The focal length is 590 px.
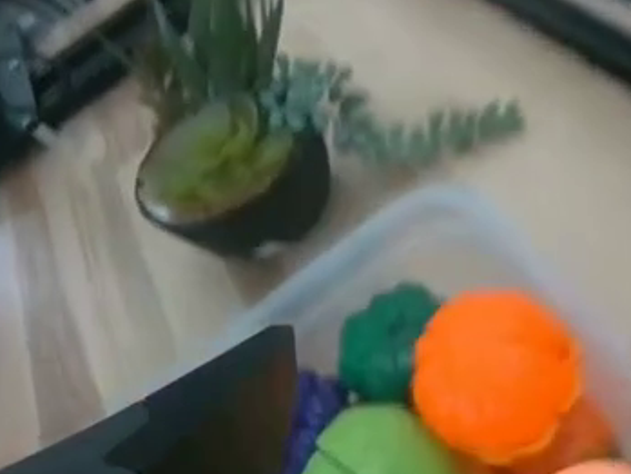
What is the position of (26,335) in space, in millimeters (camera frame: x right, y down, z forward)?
(-176, 61, 397)

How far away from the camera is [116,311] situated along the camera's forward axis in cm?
37.1

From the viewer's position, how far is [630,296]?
227mm

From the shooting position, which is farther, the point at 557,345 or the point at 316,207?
the point at 316,207

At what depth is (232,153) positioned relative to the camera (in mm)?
278

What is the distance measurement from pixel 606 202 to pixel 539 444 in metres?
0.142

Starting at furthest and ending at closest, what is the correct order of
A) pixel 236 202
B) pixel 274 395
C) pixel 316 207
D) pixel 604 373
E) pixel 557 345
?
pixel 316 207, pixel 236 202, pixel 604 373, pixel 557 345, pixel 274 395

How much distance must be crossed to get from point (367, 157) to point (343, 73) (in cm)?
5.1

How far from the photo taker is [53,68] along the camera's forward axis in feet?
1.789

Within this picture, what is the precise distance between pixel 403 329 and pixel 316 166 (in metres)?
0.118

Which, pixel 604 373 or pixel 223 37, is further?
pixel 223 37

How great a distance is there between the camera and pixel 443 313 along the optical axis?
18.7 centimetres

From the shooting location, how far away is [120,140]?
47.4 cm

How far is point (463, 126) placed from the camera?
307 mm

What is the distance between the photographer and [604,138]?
272mm

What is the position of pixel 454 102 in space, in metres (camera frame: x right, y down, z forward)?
(0.080, -0.078, 0.333)

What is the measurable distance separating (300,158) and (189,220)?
59 mm

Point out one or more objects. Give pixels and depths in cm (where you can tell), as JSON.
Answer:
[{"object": "spiky potted plant", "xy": [223, 158], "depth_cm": 27.7}, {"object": "clear square tupperware", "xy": [430, 404]}]
